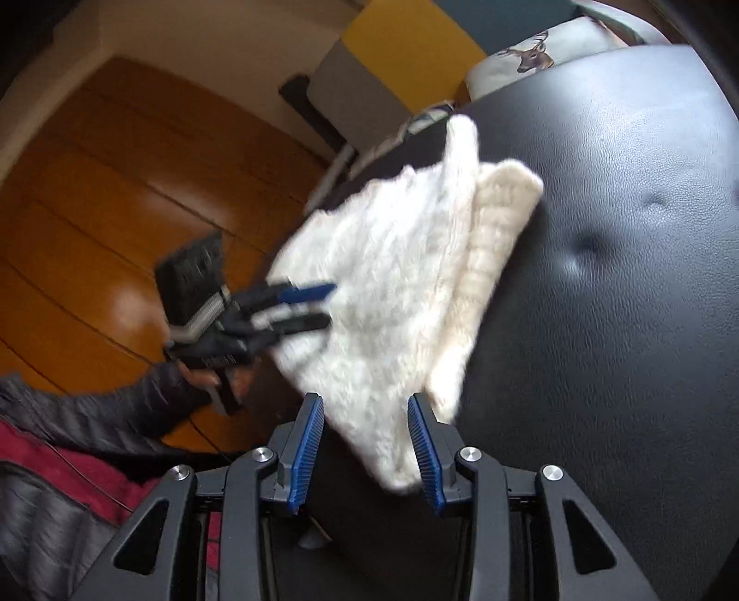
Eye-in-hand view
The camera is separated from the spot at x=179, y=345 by 9.0 inches.
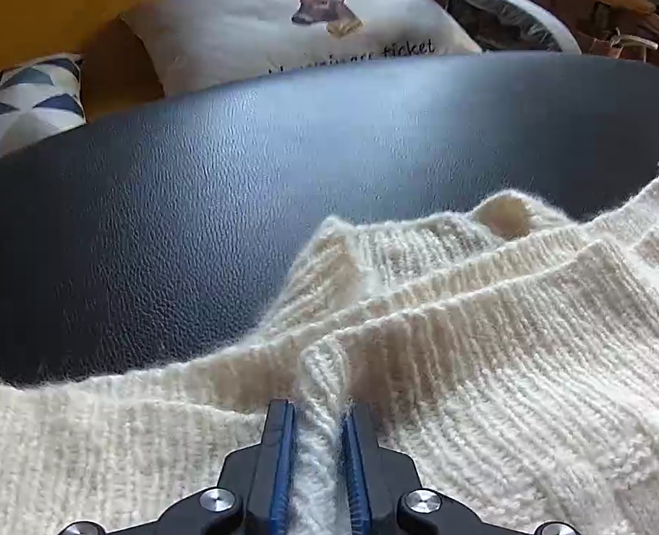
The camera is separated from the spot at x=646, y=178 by 10.3 inches.
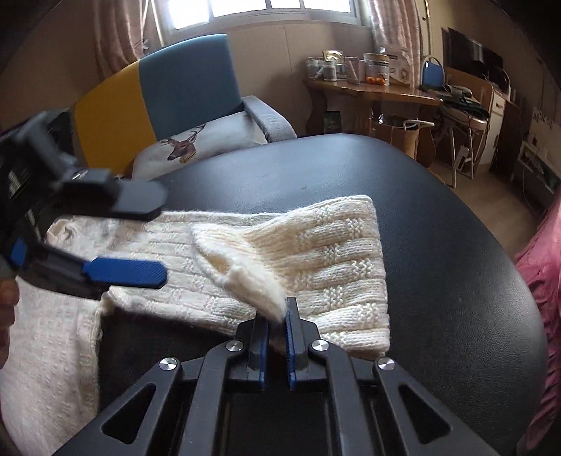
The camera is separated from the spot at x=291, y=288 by 5.6 inches.
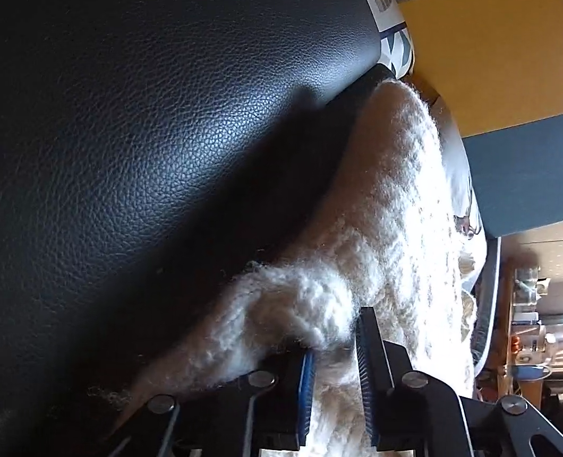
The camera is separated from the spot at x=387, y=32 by 18.5 inches.
